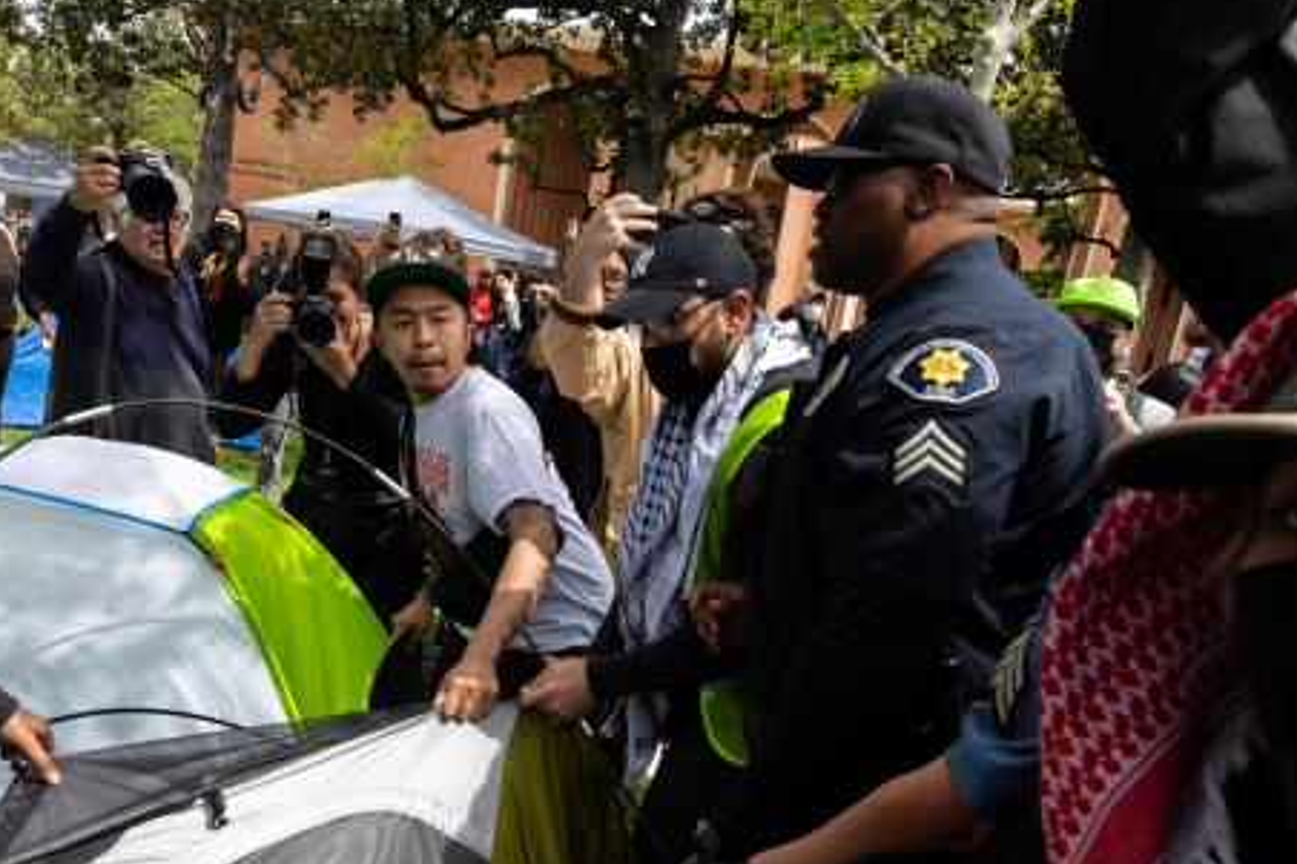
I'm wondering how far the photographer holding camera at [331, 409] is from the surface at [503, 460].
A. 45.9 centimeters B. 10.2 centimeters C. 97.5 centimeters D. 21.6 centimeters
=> C
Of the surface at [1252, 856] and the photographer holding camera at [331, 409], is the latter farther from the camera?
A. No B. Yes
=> B
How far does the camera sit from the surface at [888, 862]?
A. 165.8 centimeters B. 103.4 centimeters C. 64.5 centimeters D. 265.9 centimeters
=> B
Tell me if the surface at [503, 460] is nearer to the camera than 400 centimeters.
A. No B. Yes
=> B
